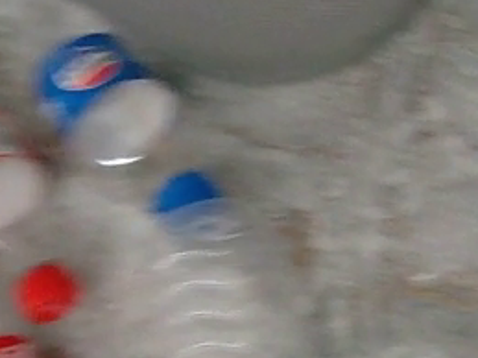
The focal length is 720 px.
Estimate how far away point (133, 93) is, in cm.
36.5
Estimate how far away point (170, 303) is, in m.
0.380
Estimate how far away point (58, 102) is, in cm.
36.1
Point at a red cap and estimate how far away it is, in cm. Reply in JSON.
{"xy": [47, 290], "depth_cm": 36.5}
